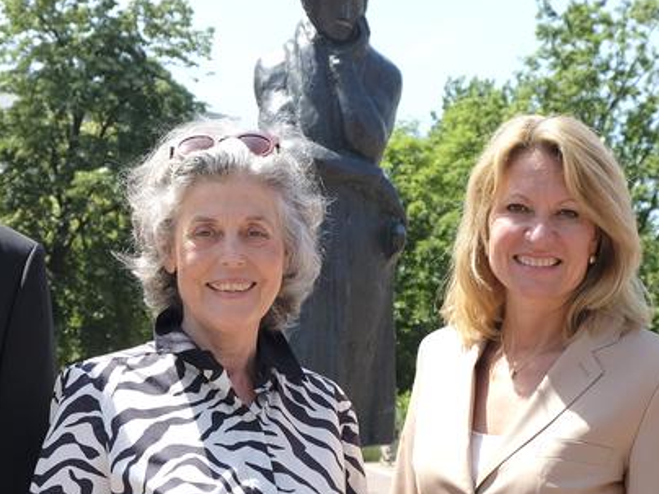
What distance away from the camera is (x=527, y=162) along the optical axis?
3113 millimetres

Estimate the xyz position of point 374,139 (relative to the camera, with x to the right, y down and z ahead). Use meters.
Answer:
(0.22, -0.53, 6.77)

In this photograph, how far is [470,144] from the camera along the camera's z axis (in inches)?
1534

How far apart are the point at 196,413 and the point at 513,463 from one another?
0.72m

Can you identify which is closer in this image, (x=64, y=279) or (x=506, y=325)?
(x=506, y=325)

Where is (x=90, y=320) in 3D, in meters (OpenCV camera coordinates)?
(-4.83, 1.48, 28.27)

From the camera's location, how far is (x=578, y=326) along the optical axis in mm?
3158

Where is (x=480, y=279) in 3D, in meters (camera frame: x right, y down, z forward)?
(0.36, 0.08, 3.33)

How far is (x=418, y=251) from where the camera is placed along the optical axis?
36.8 meters

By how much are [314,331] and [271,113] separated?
1112 millimetres

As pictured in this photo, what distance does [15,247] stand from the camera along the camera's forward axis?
128 inches

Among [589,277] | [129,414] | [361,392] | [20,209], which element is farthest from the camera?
[20,209]

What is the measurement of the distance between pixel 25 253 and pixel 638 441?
146 centimetres

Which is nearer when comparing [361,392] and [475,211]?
[475,211]

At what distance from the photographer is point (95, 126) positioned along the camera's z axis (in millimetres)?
28798

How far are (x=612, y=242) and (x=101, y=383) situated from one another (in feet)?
3.91

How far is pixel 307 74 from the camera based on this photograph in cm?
682

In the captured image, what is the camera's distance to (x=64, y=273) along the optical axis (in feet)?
92.0

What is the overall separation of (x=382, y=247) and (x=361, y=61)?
3.07 ft

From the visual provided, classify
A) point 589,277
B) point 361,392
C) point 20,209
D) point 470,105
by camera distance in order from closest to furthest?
point 589,277
point 361,392
point 20,209
point 470,105

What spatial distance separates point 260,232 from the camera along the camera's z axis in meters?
2.81

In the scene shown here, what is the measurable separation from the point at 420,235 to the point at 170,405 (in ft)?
117
